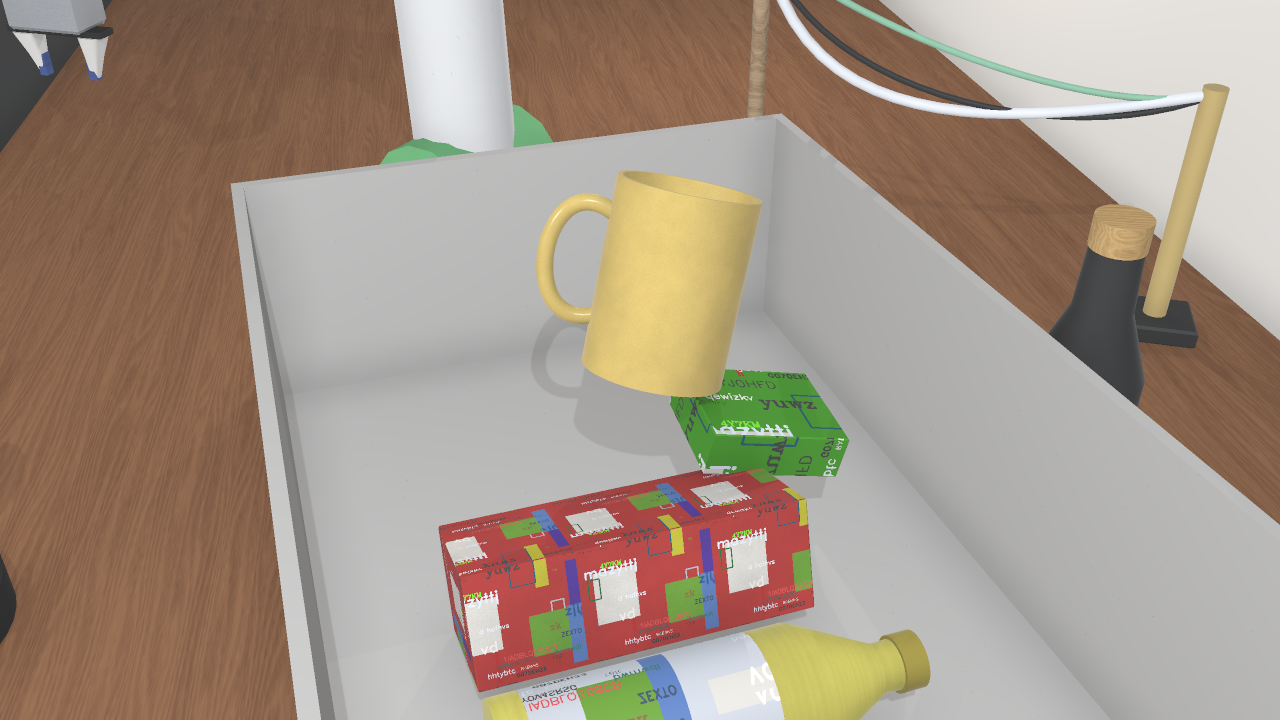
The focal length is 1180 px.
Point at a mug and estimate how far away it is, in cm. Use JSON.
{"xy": [660, 280], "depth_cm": 64.2}
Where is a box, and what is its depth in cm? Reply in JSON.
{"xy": [624, 571], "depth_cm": 61.2}
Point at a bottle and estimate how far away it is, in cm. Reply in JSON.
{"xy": [733, 680], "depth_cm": 55.3}
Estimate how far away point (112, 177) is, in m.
1.201
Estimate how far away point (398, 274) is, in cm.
84.7
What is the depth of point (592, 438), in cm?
82.5
